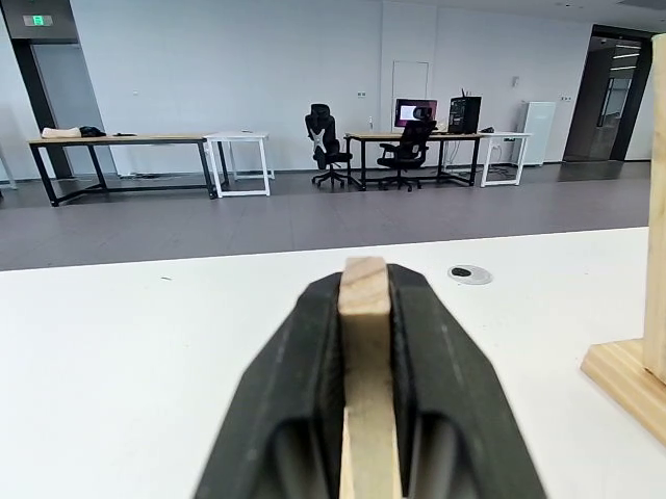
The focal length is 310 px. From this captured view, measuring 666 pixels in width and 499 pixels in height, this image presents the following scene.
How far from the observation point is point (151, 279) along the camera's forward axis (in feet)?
1.457

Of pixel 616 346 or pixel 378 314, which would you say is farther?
pixel 616 346

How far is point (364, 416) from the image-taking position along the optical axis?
8.5cm

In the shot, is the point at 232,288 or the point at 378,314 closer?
the point at 378,314

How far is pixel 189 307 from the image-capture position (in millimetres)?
382

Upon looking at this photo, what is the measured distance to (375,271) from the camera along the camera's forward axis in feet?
0.292

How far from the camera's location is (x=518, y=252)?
531mm

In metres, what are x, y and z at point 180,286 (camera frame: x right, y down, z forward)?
(-0.233, 0.028, 0.427)

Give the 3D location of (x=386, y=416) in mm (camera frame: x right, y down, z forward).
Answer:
(9, 40, 84)

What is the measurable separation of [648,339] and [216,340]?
1.241 ft

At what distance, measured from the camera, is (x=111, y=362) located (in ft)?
0.972

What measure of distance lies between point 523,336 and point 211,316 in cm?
34.6

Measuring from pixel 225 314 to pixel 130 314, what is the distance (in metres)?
0.109

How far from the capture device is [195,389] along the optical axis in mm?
268

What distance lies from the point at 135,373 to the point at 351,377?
0.289 meters

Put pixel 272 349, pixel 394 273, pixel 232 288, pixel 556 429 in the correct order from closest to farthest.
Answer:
pixel 272 349
pixel 394 273
pixel 556 429
pixel 232 288

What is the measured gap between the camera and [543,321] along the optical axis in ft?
1.181

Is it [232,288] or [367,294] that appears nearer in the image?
[367,294]

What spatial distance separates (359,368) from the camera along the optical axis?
0.256 feet

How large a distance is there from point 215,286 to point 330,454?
41.0cm

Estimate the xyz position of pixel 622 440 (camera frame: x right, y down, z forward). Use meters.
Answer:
(0.193, 0.125, 0.222)

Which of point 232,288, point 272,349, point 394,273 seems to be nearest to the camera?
point 272,349

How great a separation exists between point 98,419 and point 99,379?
4.8 cm
